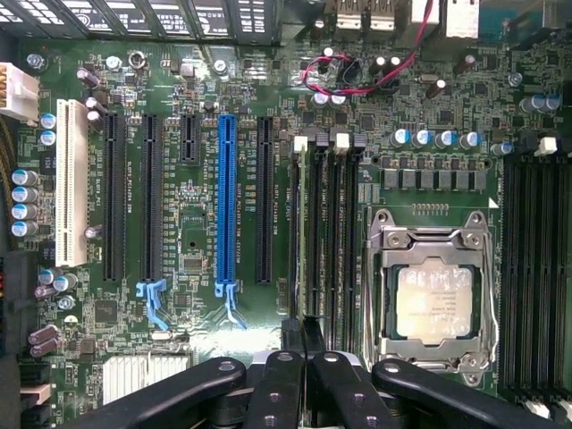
| ram (x, y) | column 303, row 249 |
| the white latch at pixel column 301, row 141 camera distance | 18.0 cm |
